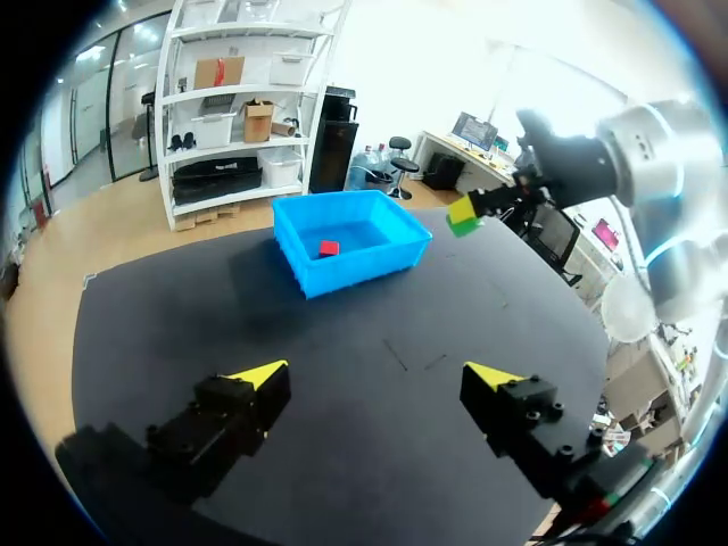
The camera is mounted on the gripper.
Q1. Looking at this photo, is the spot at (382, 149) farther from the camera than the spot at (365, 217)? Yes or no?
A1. Yes.

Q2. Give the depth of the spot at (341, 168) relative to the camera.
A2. It's roughly 1.96 m from the lens.

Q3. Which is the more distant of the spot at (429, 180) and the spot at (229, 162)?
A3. Probably the spot at (429, 180).

